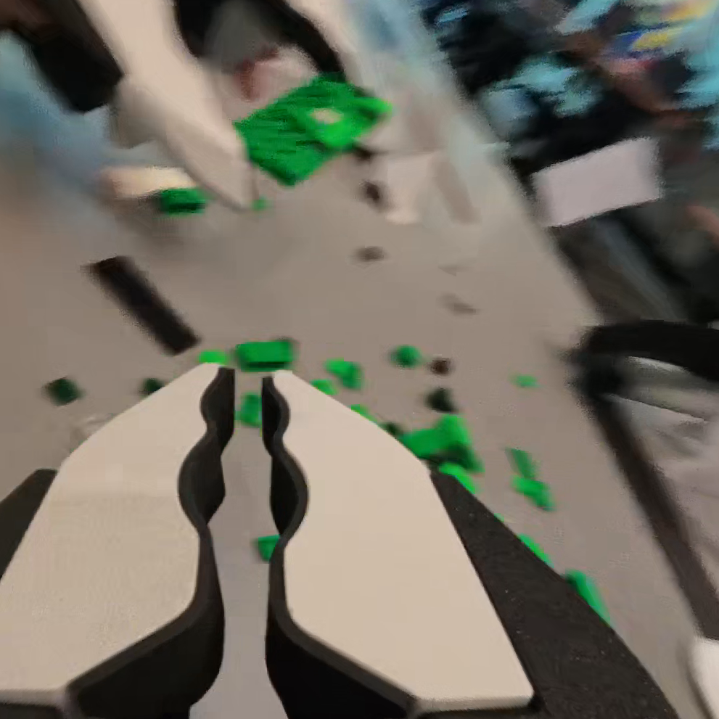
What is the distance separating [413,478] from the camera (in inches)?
3.76

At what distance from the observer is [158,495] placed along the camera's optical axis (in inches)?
3.28

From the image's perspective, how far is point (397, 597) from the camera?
7.4cm

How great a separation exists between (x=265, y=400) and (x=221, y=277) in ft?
0.533

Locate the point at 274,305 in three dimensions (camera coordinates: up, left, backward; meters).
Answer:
(0.024, 0.044, -0.281)

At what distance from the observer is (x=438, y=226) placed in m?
0.589

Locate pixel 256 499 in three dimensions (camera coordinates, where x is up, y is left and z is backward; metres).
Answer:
(-0.050, 0.037, -0.195)

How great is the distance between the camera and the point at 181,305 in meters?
0.237

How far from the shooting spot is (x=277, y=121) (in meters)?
0.219

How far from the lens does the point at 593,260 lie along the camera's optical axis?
14.105 ft

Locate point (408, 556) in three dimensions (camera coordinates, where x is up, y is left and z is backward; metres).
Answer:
(-0.027, -0.006, -0.080)

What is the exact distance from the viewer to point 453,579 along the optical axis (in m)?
0.078

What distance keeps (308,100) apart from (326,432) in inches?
6.55

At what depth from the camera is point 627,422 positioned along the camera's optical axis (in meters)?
0.463
